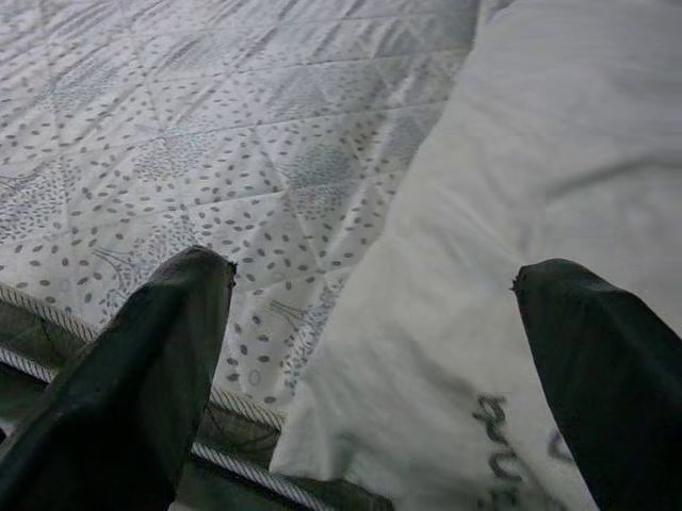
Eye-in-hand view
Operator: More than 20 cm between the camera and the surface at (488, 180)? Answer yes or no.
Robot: Yes.
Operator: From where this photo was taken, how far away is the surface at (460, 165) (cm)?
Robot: About 29.9 cm.
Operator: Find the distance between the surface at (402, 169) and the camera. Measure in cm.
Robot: About 48.4 cm.
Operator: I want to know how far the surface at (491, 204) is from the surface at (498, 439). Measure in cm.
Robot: About 13.0 cm.
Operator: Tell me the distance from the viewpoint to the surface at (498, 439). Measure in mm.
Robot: About 211 mm.
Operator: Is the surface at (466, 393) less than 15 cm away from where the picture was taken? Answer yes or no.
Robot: No.
